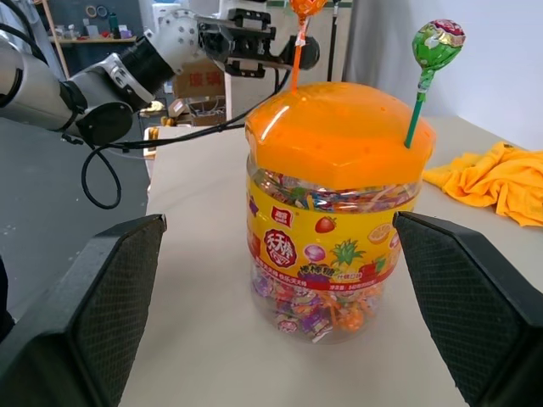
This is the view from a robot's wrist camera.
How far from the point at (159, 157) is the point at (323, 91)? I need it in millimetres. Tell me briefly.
The distance is about 429 millimeters.
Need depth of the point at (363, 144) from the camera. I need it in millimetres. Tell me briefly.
Around 212 millimeters.
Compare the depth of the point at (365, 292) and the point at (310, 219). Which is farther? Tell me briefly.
The point at (365, 292), by depth.
